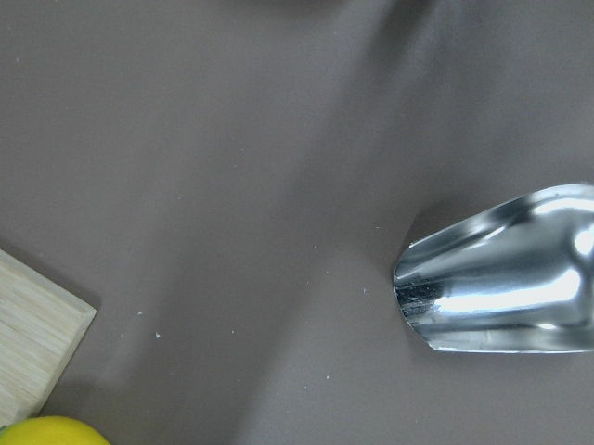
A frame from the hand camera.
depth at pixel column 83, row 152:
30.2cm
depth to pixel column 109, row 381:
29.7cm
direct distance pixel column 109, row 381–pixel column 42, row 132:
18.2cm
distance camera to pixel column 85, row 78:
30.4cm
distance from camera to pixel column 42, row 132:
30.4cm
